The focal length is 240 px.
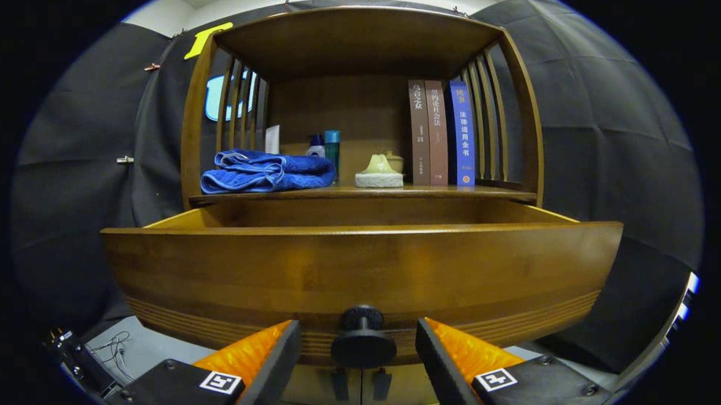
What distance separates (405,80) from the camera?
0.61m

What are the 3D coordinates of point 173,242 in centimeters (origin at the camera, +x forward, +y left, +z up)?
(13.5, 13.7, -2.8)

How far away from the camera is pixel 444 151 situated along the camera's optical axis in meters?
0.47

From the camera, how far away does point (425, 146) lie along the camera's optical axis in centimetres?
46.8

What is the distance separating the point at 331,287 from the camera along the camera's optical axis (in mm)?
137

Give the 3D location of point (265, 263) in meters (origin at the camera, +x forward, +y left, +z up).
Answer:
(0.136, 0.059, -0.042)

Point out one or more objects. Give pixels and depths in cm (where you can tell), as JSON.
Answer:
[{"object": "drawer", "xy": [361, 272], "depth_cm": 13.7}, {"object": "soft folded blue towel", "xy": [267, 171]}, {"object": "countertop", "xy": [339, 192], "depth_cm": 30.8}]

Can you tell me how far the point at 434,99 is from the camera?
1.488ft

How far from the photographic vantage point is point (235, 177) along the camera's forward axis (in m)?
0.32

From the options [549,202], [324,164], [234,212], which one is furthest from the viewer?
[549,202]

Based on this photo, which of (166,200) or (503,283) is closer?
(503,283)

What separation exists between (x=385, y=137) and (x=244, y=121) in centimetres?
35.8

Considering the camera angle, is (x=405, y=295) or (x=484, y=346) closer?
(x=484, y=346)

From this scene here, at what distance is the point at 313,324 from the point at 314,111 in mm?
620

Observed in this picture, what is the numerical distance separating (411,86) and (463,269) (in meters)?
0.47

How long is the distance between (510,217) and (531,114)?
191 mm

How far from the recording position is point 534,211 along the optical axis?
0.837 feet

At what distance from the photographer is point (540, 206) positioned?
29.0 centimetres
